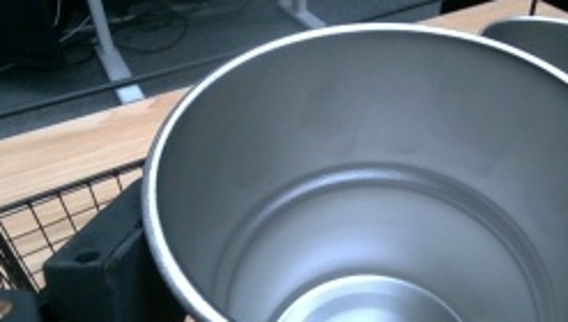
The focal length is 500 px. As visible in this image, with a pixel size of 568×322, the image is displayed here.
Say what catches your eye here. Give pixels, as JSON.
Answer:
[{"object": "held cup", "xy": [566, 58]}]

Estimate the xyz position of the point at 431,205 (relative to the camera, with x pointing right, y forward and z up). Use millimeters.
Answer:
(34, 114, -10)

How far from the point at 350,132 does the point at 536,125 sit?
0.04m

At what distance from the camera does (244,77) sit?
0.288 ft

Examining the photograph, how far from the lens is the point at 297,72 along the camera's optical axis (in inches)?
3.67

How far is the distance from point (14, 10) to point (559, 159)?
159.0 cm

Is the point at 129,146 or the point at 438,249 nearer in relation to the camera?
the point at 438,249

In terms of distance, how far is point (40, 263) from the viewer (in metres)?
0.30

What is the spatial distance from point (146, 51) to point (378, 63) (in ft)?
5.91

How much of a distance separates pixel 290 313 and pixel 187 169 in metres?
0.06

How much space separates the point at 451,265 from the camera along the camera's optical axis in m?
0.12

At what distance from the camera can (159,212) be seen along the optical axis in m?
0.07

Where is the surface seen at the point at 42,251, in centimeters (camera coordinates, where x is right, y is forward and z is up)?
(-14.1, 30.8, -5.3)

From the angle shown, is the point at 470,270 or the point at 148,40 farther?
the point at 148,40

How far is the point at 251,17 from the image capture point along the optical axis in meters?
1.99

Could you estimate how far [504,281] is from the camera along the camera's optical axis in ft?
0.33

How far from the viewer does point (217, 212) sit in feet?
0.30
